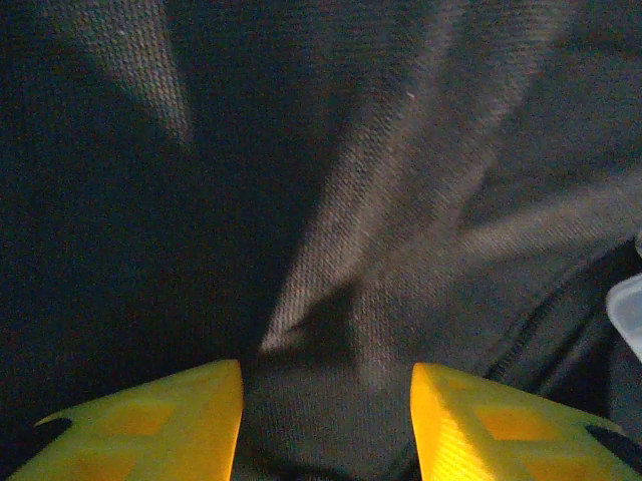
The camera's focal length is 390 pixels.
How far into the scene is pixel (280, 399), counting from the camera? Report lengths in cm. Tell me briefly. The camera is separated from pixel (280, 399) by 9.7 cm.
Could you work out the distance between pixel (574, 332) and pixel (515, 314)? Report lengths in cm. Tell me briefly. Pixel (574, 332) and pixel (515, 314) sit about 1.9 cm from each other.
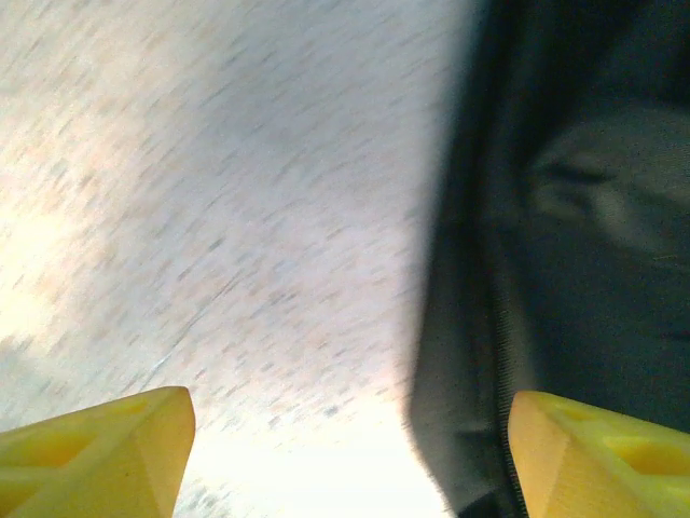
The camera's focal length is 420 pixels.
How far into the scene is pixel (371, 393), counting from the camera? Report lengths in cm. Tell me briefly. The camera is separated from pixel (371, 393) by 20.8 cm.
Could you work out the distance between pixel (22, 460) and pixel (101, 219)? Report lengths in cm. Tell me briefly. Pixel (22, 460) and pixel (101, 219) sit about 13.4 cm from each other.
